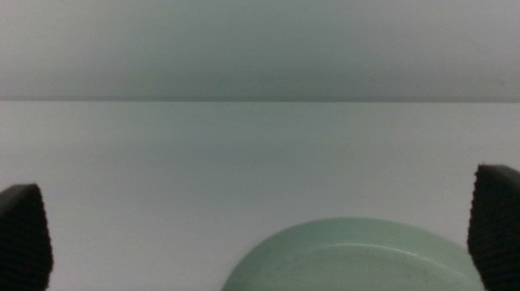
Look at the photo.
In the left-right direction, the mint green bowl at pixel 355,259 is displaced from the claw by 0.077 m right.
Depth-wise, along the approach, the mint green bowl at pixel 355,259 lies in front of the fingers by 0.226 m.
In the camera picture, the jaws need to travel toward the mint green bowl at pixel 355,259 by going down.
